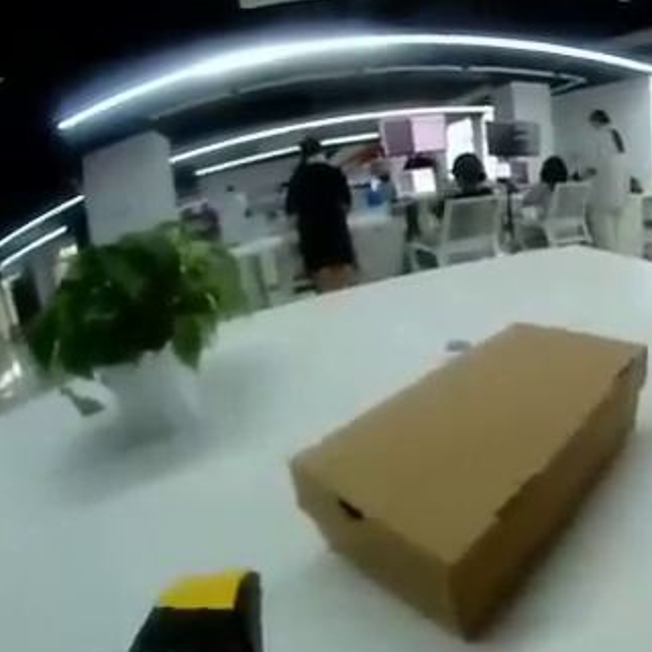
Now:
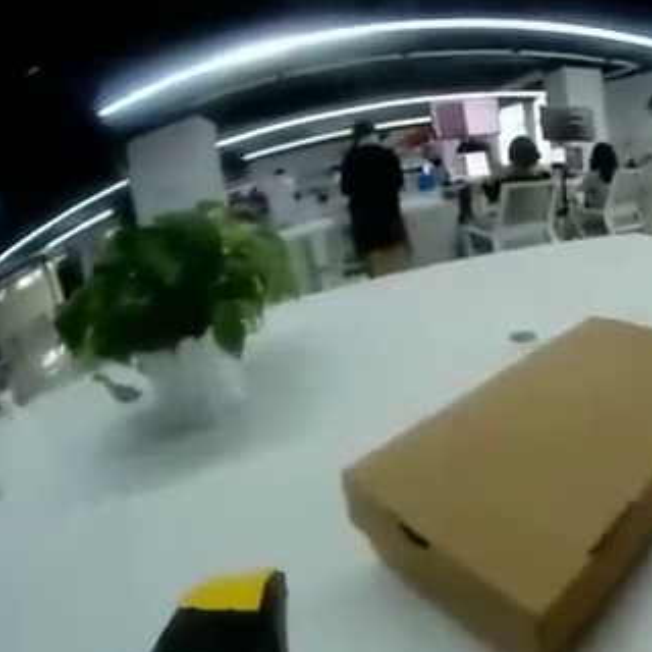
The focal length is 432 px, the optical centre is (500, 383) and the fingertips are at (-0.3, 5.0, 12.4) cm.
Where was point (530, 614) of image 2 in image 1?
[443, 563]
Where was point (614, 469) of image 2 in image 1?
[523, 449]
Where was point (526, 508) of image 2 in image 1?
[444, 481]
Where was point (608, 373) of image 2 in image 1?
[524, 370]
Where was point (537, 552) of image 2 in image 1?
[452, 515]
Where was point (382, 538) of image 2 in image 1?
[325, 519]
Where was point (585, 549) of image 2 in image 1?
[493, 510]
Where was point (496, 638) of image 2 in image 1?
[423, 601]
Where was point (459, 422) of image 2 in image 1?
[392, 415]
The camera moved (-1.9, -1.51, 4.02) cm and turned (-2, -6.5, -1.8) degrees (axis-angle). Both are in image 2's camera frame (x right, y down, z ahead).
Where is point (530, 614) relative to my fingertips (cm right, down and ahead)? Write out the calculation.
Same point in image 1: (443, 563)
Lens distortion: too large to triangulate
Estimated depth: about 16.2 cm
Right of the camera: about 1.2 cm
Down from the camera: about 9.7 cm
From the fingertips = (right, down, depth) - fingertips = (1.2, 9.7, 16.2) - (-0.3, 5.0, 12.4) = (1.5, 4.7, 3.8) cm
Is that point where the fingertips would close? no
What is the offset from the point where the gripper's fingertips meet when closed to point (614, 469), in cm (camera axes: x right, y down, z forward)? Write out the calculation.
Same point in image 1: (523, 449)
Lens distortion: too large to triangulate
Estimated depth: about 23.2 cm
Right of the camera: about 6.3 cm
Down from the camera: about 4.8 cm
From the fingertips = (right, down, depth) - fingertips = (6.3, 4.8, 23.2) - (-0.3, 5.0, 12.4) = (6.6, -0.2, 10.8) cm
Is that point where the fingertips would close? no
